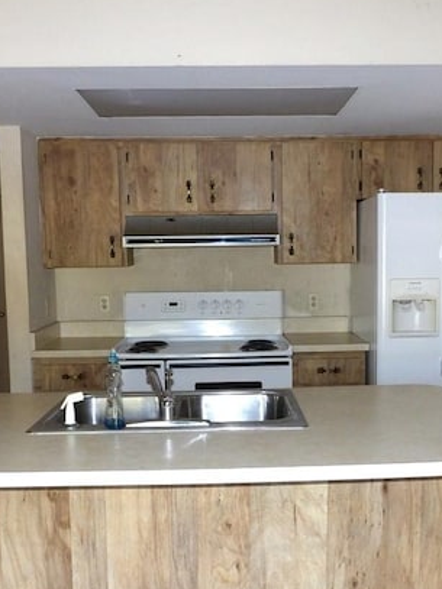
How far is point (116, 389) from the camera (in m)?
2.047
